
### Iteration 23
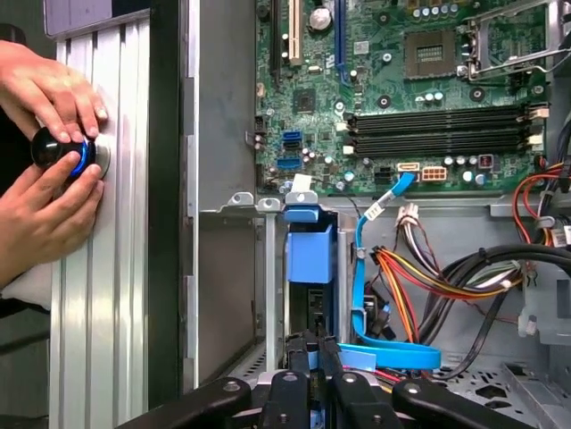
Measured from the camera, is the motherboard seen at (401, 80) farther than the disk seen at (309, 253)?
Yes
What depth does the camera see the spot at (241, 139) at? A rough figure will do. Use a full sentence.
The image puts the spot at (241, 139) at a depth of 0.32 m.
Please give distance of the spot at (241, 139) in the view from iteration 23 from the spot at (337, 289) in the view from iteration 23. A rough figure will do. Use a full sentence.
Going straight from the spot at (241, 139) in the view from iteration 23 to the spot at (337, 289) in the view from iteration 23 covers 0.18 m.
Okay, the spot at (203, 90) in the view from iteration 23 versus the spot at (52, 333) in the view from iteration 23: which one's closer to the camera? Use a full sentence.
Between the spot at (203, 90) in the view from iteration 23 and the spot at (52, 333) in the view from iteration 23, the one closer to the camera is the spot at (203, 90) in the view from iteration 23.

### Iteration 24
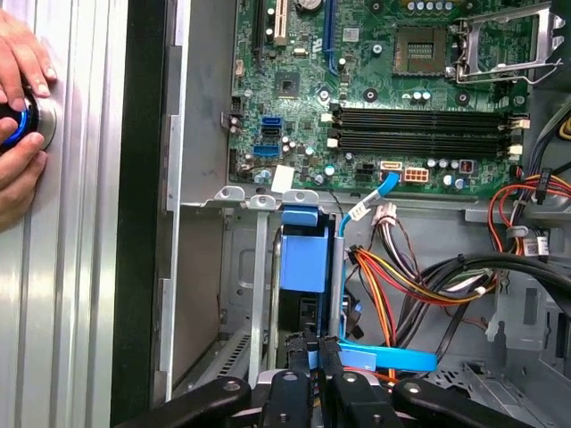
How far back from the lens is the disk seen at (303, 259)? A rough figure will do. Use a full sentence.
The camera sees the disk seen at (303, 259) at a depth of 0.17 m.

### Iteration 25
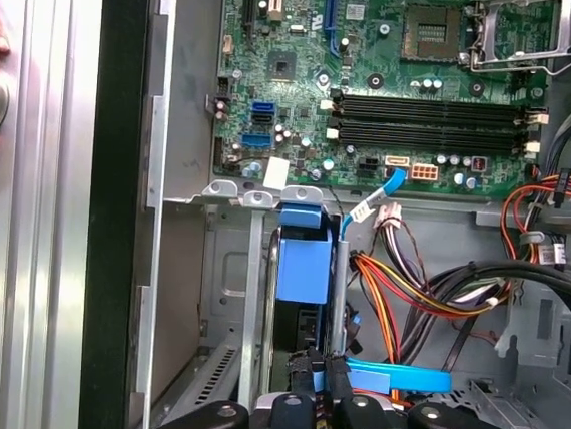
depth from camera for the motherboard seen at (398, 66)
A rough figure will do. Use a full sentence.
The distance between the lens and the motherboard seen at (398, 66) is 0.30 m.
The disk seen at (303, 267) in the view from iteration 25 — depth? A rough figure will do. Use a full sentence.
The z-distance from the camera to the disk seen at (303, 267) in the view from iteration 25 is 0.17 m.

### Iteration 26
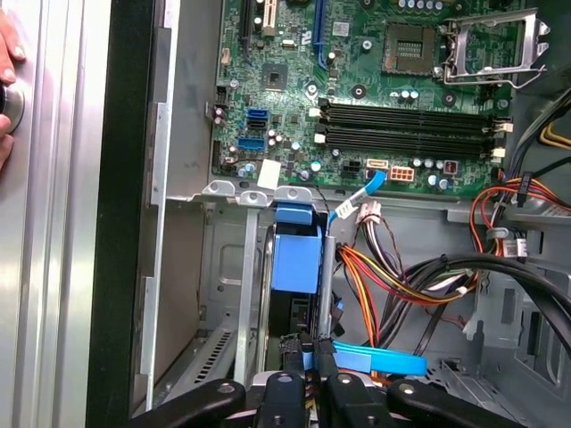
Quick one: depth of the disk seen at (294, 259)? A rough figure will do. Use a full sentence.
The distance between the camera and the disk seen at (294, 259) comes out to 0.16 m.
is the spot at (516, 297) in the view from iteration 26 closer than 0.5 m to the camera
Yes
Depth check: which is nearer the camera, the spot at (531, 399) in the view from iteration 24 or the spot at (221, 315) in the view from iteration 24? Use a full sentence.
Of the spot at (531, 399) in the view from iteration 24 and the spot at (221, 315) in the view from iteration 24, nearest the camera position is the spot at (531, 399) in the view from iteration 24.
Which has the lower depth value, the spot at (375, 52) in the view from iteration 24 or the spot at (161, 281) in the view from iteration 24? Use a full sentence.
Of the spot at (375, 52) in the view from iteration 24 and the spot at (161, 281) in the view from iteration 24, the camera is closer to the spot at (161, 281) in the view from iteration 24.
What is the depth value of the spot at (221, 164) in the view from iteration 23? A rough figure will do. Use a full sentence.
The range from the camera to the spot at (221, 164) in the view from iteration 23 is 0.28 m.
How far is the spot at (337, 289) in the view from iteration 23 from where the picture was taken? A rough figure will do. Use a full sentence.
The distance from the camera to the spot at (337, 289) in the view from iteration 23 is 0.19 m.
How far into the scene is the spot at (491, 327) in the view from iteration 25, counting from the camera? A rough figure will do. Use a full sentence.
The depth of the spot at (491, 327) in the view from iteration 25 is 0.31 m.
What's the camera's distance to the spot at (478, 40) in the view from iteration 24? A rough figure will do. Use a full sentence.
The spot at (478, 40) in the view from iteration 24 sits 0.29 m from the camera.
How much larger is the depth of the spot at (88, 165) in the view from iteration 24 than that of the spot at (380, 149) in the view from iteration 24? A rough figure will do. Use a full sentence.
Measured from the camera, the spot at (88, 165) in the view from iteration 24 sits behind the spot at (380, 149) in the view from iteration 24 by 0.06 m.
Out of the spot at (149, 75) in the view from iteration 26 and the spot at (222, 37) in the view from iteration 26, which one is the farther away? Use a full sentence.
Between the spot at (149, 75) in the view from iteration 26 and the spot at (222, 37) in the view from iteration 26, the object deeper in the scene is the spot at (222, 37) in the view from iteration 26.
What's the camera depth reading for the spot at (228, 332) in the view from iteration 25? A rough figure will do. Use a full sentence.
The spot at (228, 332) in the view from iteration 25 is at a depth of 0.33 m.
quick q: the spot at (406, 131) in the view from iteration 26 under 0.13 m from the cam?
No
